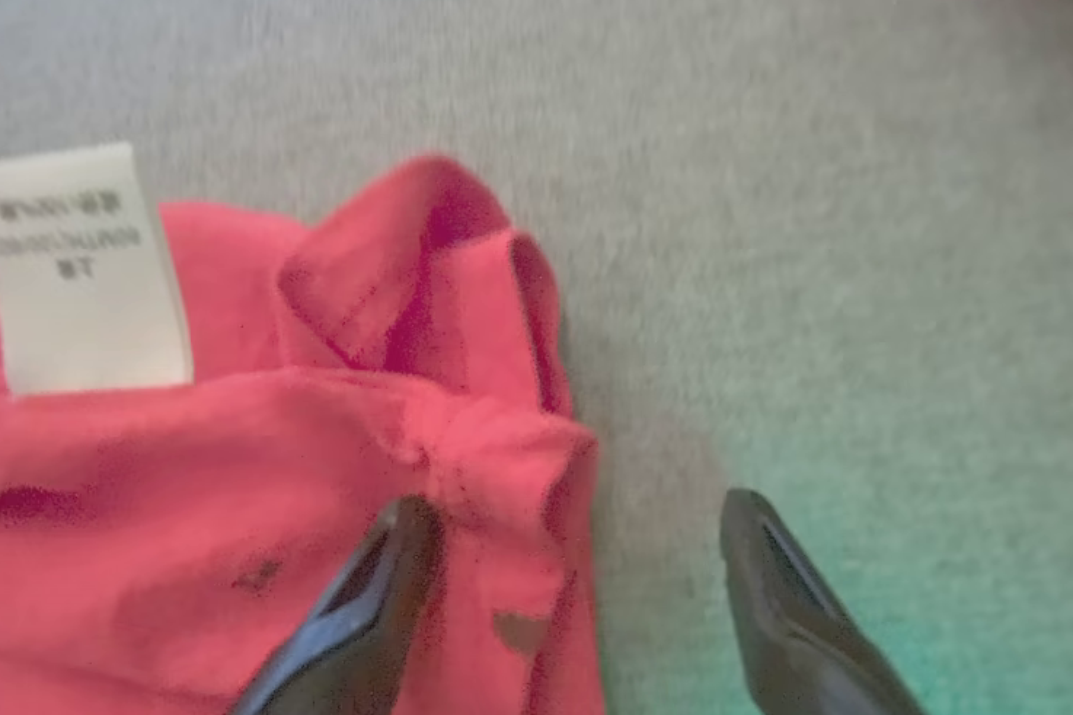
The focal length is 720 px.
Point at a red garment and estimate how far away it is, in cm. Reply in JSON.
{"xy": [56, 558], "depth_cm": 10.4}
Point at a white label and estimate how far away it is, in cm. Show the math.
Position in the image: (69, 227)
Opposite edges: (59, 153), (100, 388)
Size in the image = √((100 − 59)² + (388 − 153)²) = 239 px
Physical size ≈ 3.3 cm
Depth = focal length × physical size ÷ size in the image = 720 × 3.3 ÷ 239 = 9.9 cm
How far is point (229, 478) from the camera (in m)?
0.106
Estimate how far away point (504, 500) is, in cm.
9.5
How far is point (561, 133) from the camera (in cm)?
13.7
